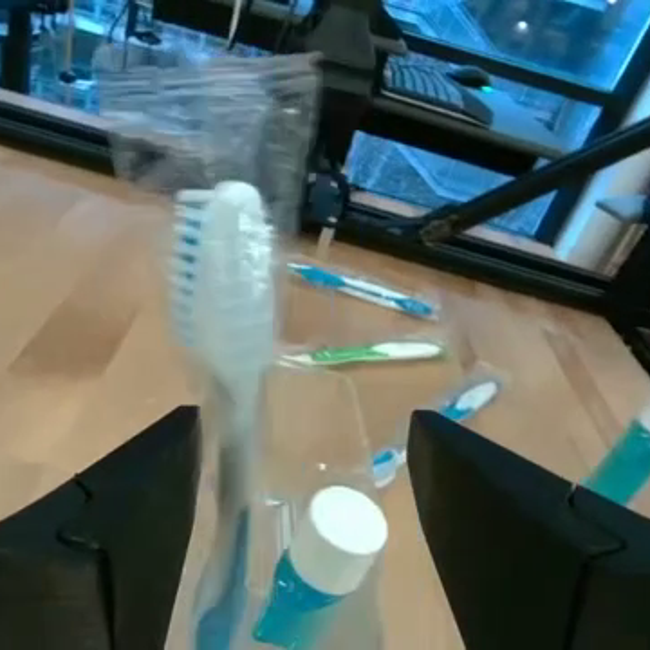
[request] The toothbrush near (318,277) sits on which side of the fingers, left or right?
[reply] Right
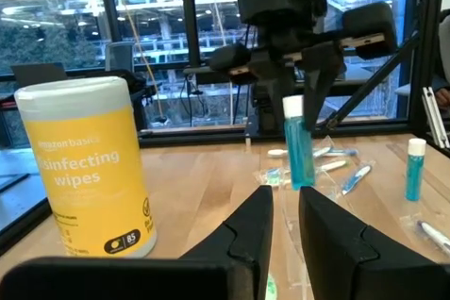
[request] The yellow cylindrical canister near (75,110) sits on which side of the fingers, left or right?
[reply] Left
